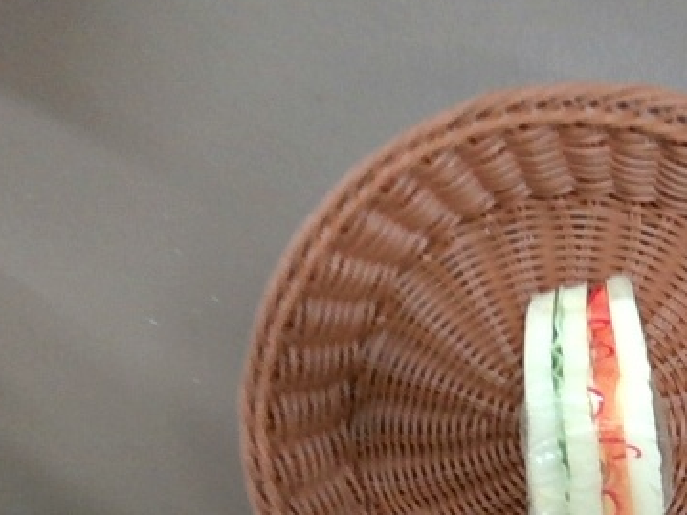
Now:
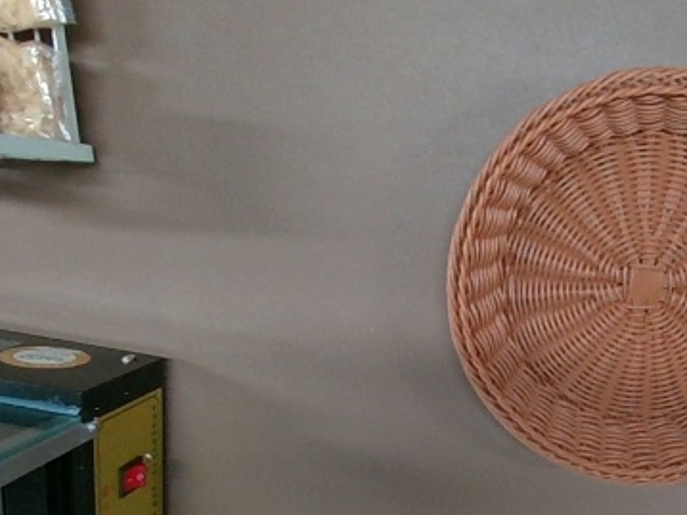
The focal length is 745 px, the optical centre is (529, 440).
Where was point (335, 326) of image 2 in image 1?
[101, 292]
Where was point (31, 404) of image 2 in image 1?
out of view
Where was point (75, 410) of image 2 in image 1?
out of view
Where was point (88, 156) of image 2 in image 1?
out of view
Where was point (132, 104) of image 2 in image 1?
out of view
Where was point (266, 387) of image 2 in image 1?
out of view
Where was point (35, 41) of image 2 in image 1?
out of view
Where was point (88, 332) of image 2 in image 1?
out of view
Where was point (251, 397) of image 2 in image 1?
out of view
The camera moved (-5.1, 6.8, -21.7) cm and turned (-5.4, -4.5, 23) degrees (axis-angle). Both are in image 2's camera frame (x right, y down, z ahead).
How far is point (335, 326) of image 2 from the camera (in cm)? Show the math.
Same point in image 1: (101, 292)
Lens distortion: small
With the camera's turn undone = (101, 292) rotated by (5.4, 4.5, -23) degrees = (134, 391)
Shift in x = 134 − 335 = -201 px
Pixels from centre = 134 − 529 = -395 px
Depth = (focal length × move right − pixels from centre × move ahead) / shift = (745 × (-5.1) − (-395) × (-21.7)) / (-201) = (-3799.5 − 8571.5) / (-201) = -12371 / (-201) = 61.5 cm
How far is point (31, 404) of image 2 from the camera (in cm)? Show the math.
Same point in image 1: out of view, so can't triangulate
Depth ≈ 51.0 cm
